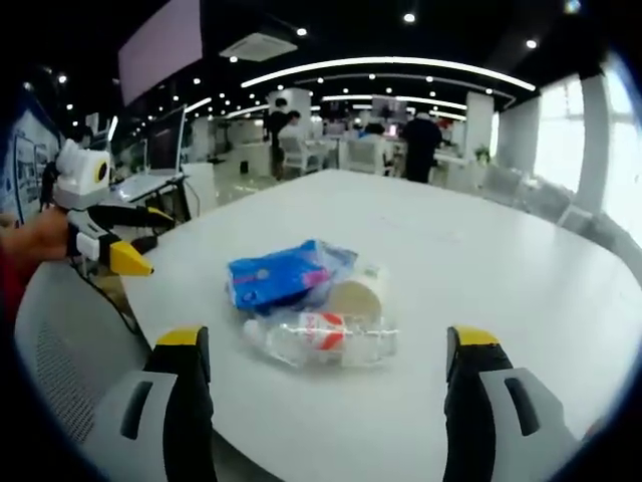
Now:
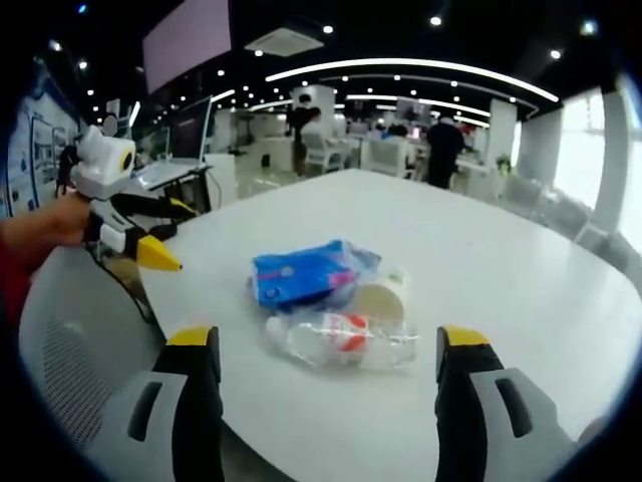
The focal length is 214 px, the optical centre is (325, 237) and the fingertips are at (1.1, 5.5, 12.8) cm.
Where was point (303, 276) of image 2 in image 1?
[278, 278]
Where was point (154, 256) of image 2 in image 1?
[127, 262]
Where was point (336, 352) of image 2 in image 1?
[315, 352]
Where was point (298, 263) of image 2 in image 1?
[273, 265]
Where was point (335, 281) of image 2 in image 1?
[309, 280]
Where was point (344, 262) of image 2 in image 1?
[317, 261]
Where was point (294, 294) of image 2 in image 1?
[270, 296]
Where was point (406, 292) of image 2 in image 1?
[383, 287]
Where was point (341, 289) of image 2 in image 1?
[318, 288]
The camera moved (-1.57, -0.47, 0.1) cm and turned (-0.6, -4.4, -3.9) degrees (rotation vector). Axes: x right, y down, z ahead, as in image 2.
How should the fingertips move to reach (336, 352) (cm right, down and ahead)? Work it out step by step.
In image 1: (315, 352)
Lens distortion: too large to triangulate
Depth by eye: about 19.8 cm
Right of the camera: about 1.1 cm
Down from the camera: about 12.0 cm
Offset = (right, down, depth) - fingertips = (1.1, 12.0, 19.8) - (1.1, 5.5, 12.8) = (0.0, 6.5, 7.0) cm
Is that point where the fingertips would close? no
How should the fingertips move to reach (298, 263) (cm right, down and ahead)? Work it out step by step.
In image 1: (273, 265)
Lens distortion: too large to triangulate
Depth by eye: about 30.0 cm
Right of the camera: about -3.9 cm
Down from the camera: about 3.8 cm
Offset = (right, down, depth) - fingertips = (-3.9, 3.8, 30.0) - (1.1, 5.5, 12.8) = (-5.0, -1.7, 17.2) cm
Is that point where the fingertips would close? no
